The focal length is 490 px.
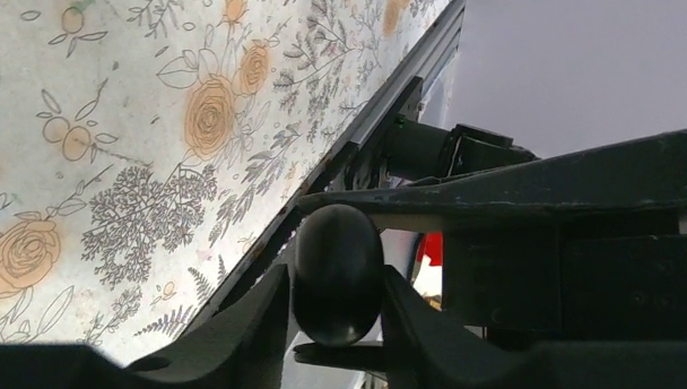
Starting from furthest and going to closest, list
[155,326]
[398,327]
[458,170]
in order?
[458,170] > [155,326] > [398,327]

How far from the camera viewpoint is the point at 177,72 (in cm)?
21.2

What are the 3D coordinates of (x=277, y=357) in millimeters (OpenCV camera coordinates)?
(-17, 43, 127)

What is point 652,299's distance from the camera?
0.485ft

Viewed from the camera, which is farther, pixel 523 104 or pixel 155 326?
pixel 523 104

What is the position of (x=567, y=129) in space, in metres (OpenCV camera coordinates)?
(0.357, -0.103, 0.774)

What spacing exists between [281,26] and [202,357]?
0.782ft

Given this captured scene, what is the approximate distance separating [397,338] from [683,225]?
104 millimetres

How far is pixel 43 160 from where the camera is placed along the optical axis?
0.164 meters

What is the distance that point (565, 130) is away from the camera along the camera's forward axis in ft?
2.544

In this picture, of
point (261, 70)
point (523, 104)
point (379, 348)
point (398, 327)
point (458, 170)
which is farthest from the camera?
point (523, 104)

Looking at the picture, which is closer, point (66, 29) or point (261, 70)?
point (66, 29)

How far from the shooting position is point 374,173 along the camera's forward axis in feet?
1.620

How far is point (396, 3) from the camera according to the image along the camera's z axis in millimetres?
444

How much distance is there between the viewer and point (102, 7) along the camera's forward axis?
168mm

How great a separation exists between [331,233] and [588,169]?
83 mm

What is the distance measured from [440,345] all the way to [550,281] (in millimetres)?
103

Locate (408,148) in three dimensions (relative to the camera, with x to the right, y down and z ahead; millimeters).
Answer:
(67, -47, 503)

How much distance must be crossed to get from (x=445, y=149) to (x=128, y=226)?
345mm

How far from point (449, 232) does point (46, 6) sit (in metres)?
0.161

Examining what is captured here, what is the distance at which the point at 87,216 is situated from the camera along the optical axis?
18.8 cm

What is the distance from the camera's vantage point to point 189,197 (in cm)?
24.5

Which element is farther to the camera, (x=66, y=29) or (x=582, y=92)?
(x=582, y=92)
